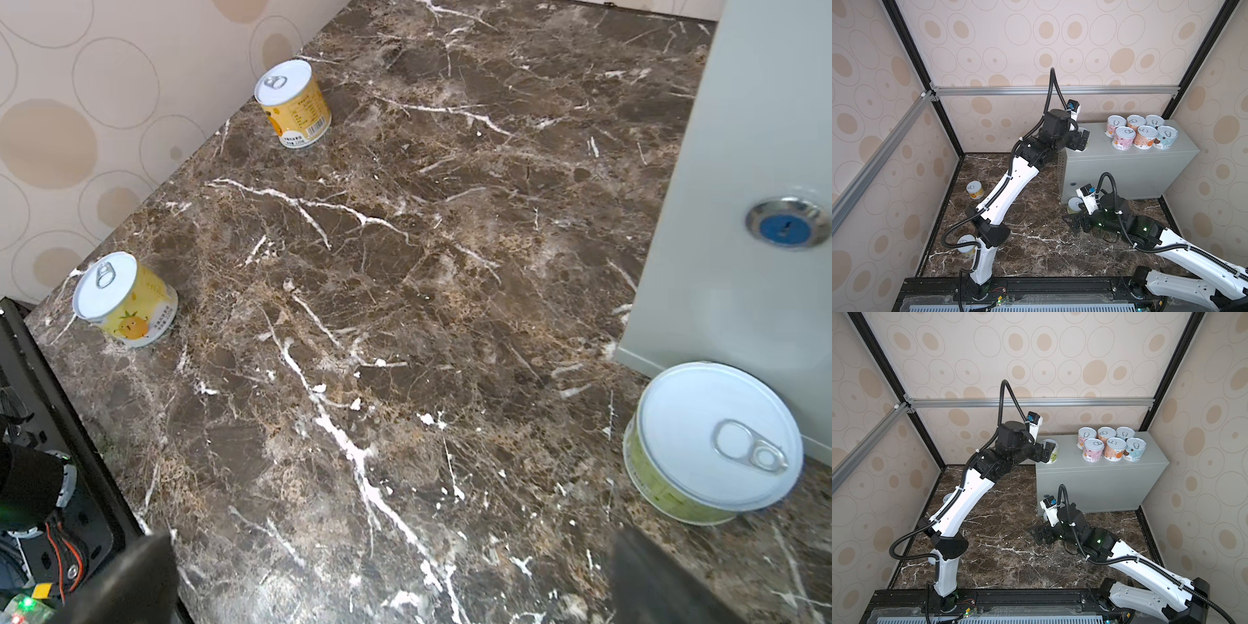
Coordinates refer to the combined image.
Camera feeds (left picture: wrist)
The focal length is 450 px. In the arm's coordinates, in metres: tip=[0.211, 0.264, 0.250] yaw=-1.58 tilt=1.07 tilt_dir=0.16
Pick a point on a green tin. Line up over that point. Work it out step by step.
Green tin: at (714, 444)
Where the gripper would land: (496, 590)
Error right in the picture ≈ 0.129 m
Error up in the picture ≈ 0.059 m
Picture right, in the arm's axes = (cos(yaw), sin(yaw)) = (cos(-1.58), sin(-1.58)) = (-0.009, -1.000)
Picture up, in the arm's axes = (-sin(yaw), cos(yaw)) = (1.000, -0.009)
Move = error right × picture right + error up × picture up = 0.129 × (-0.009, -1.000) + 0.059 × (1.000, -0.009) = (0.058, -0.130) m
Target = tip + move = (0.211, 0.264) + (0.058, -0.130) = (0.269, 0.134) m
Distance to move = √(0.058² + (-0.130)²) = 0.142 m
Lined up before the move (within 0.02 m)? 0.142 ≥ 0.02, so no
